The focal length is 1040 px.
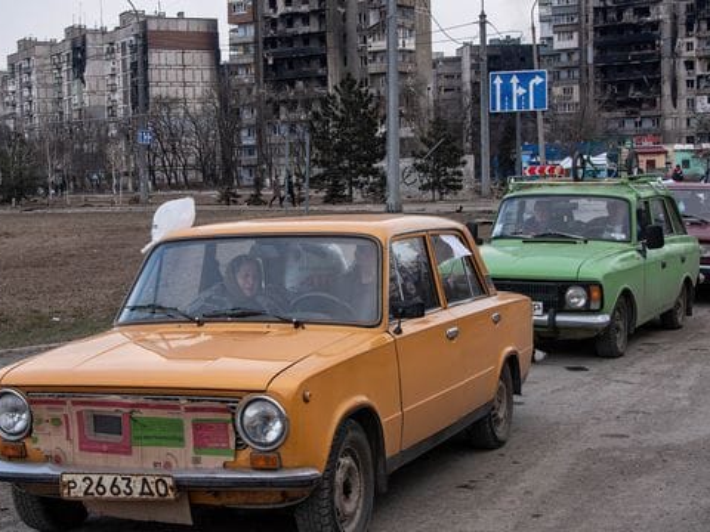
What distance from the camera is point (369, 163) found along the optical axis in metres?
52.0

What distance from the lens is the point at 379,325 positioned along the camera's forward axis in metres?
5.33

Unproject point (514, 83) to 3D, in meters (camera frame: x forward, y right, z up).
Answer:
(29.37, 4.45, 5.12)

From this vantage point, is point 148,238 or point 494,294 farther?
point 148,238

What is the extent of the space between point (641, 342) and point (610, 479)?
5.97 metres

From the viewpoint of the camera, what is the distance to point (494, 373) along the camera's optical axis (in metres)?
6.82

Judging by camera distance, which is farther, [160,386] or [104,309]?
[104,309]

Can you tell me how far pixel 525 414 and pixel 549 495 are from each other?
229 cm

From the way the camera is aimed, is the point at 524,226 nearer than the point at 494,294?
No

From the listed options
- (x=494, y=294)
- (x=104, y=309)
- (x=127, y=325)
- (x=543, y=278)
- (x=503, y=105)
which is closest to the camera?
(x=127, y=325)

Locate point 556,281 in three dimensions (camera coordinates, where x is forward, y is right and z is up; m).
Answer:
(10.27, 1.97, -0.15)

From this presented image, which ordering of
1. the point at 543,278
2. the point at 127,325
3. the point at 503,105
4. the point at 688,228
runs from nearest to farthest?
1. the point at 127,325
2. the point at 543,278
3. the point at 688,228
4. the point at 503,105

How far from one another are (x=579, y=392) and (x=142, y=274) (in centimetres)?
457

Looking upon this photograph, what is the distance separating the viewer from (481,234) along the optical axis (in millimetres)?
24718

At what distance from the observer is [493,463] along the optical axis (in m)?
6.68

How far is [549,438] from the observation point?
7.38 meters

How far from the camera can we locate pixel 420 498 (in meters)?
5.87

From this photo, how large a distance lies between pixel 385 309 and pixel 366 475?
88cm

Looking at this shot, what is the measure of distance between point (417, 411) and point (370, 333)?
1.95 feet

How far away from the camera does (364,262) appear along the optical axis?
5.56m

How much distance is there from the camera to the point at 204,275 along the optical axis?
18.9ft

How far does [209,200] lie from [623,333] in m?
51.2

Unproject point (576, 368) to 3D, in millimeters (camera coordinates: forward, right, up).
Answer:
(10269, 2160, -1006)
